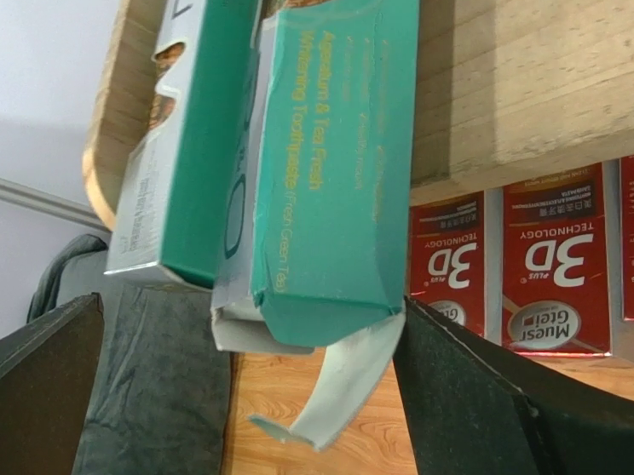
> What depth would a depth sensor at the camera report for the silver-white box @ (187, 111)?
20.4 cm, roughly.
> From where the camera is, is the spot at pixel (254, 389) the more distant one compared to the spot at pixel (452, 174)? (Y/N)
Y
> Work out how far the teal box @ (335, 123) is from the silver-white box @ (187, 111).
8.3 cm or so.
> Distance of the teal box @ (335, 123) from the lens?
Its depth is about 14.3 cm.
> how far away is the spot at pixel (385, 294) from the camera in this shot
The spot at pixel (385, 294) sits about 13.1 cm away.
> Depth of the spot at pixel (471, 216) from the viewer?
I'd say 36.3 cm.
